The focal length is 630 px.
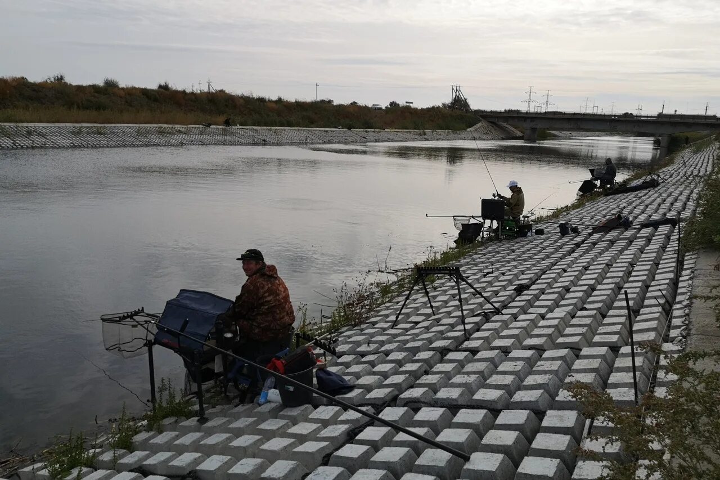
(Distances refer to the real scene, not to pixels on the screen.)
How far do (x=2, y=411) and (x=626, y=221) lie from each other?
12.1 meters

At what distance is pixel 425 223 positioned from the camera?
20.0m

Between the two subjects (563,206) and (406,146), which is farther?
(406,146)

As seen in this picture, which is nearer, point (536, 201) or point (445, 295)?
point (445, 295)

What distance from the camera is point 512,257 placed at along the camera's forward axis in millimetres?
12805

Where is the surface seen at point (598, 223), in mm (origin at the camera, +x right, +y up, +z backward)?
(5967, 409, -15883)

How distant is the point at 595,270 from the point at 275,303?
5.59 meters

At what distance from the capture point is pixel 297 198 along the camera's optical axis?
2359 centimetres

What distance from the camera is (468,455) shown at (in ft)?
14.2

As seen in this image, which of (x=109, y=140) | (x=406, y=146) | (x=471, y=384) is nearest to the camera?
(x=471, y=384)

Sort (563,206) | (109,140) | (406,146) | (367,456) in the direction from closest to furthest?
(367,456)
(563,206)
(109,140)
(406,146)

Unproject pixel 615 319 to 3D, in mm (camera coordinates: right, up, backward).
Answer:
(2827, -883, -7012)

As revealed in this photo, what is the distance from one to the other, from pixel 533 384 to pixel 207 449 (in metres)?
2.78

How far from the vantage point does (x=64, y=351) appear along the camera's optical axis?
8.61 metres

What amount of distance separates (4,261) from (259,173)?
19.3 m

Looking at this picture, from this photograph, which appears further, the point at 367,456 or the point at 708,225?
the point at 708,225

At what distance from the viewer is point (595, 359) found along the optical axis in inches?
227

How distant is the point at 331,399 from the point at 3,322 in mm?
6955

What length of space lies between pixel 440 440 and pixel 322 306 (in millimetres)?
6668

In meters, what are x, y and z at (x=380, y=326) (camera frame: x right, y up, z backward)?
(0.29, -1.22, -8.91)

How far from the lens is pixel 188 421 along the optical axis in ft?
19.6

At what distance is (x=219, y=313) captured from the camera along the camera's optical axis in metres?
6.27

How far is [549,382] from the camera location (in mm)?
5363
